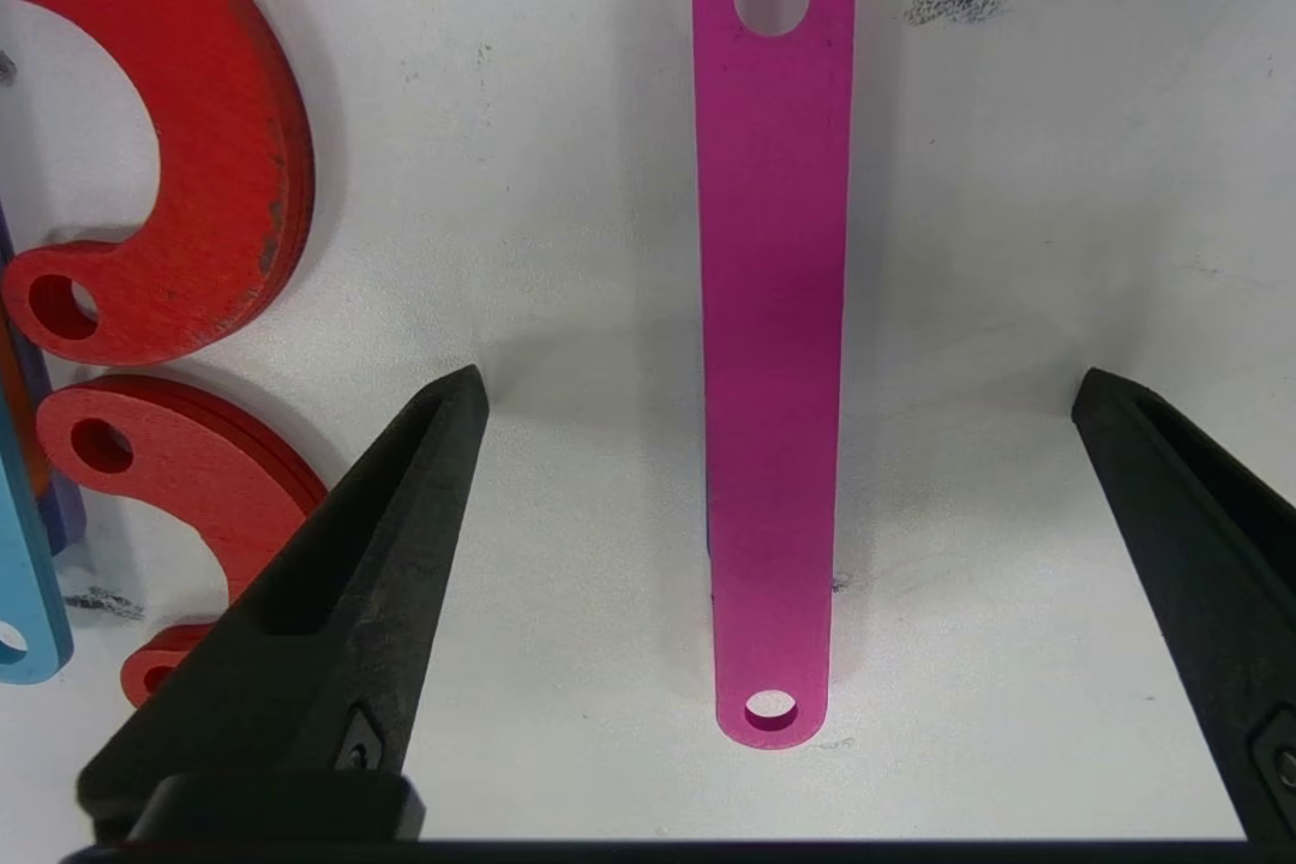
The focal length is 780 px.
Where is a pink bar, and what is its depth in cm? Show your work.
Pixel: (772, 360)
Edges: (705, 375), (840, 375)
Span in the image = 840 − 705 = 135 px
Real span ≈ 2.0 cm
Distance from the camera = focal length × real span ÷ span in the image = 780 × 2.0 ÷ 135 = 11.6 cm
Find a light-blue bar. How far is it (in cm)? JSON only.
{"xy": [0, 504], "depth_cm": 12.4}
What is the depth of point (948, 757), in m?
0.16
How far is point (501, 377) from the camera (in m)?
0.13
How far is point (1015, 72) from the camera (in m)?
0.11
